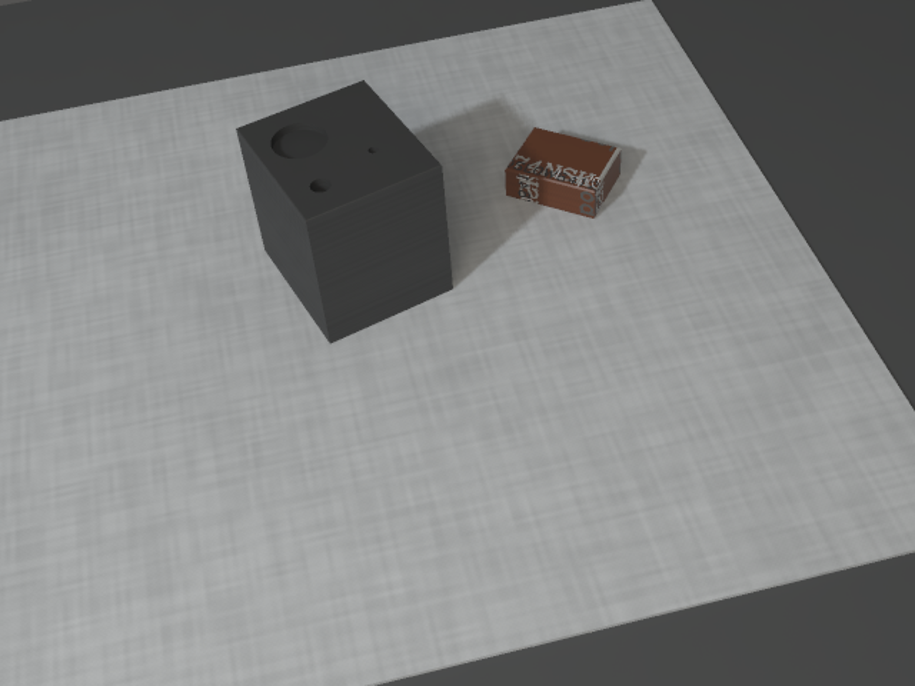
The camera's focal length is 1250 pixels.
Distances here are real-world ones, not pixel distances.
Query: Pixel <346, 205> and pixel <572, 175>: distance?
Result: 14.7 cm
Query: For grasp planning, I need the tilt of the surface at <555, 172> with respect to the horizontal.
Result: 1 degree
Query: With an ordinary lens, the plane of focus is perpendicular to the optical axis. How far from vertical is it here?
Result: 47 degrees
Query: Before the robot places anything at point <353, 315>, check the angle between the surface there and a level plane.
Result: 90 degrees
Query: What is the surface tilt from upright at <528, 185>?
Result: 0 degrees
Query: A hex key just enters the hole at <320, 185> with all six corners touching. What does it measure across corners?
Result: 1.0 cm
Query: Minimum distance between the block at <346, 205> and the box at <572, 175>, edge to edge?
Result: 5.8 cm
